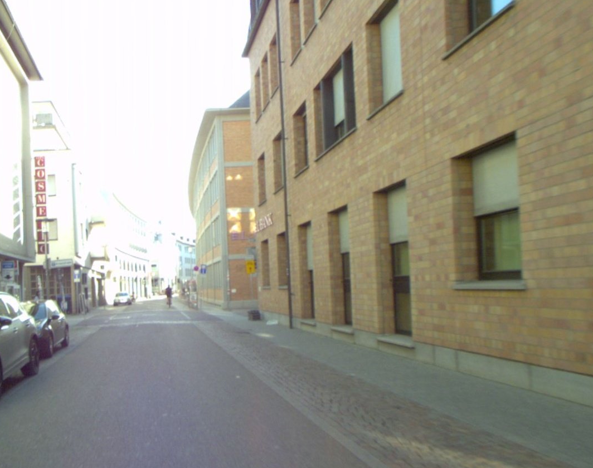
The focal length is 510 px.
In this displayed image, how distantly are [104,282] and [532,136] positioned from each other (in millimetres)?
49587

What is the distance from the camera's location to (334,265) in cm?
1510

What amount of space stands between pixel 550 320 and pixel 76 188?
106ft

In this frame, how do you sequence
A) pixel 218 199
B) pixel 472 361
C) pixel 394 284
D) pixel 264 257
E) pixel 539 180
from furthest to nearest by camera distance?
pixel 218 199, pixel 264 257, pixel 394 284, pixel 472 361, pixel 539 180

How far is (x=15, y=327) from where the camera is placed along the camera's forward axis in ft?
25.7

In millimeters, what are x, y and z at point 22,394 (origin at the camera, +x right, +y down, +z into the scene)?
(-4471, 2650, 7358)

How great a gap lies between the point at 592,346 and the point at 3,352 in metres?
7.50

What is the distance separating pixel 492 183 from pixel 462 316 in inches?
82.2

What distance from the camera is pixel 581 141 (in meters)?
7.09

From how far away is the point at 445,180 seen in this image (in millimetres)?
9661

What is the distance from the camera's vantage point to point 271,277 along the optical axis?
865 inches

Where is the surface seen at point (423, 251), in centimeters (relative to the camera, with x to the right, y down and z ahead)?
(209, 36, 1026)

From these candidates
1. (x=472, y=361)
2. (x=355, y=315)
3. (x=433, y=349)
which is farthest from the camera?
(x=355, y=315)

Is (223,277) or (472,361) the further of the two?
(223,277)

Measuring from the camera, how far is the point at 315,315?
16.2m

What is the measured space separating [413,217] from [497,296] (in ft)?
7.42

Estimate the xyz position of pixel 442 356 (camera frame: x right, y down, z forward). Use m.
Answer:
(2.30, 2.11, 9.55)

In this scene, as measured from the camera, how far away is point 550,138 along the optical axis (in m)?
7.51

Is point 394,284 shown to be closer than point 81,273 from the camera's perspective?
Yes

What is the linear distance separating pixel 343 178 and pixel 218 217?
2429 centimetres

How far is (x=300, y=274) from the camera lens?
17.9m

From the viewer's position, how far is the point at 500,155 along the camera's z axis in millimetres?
8457
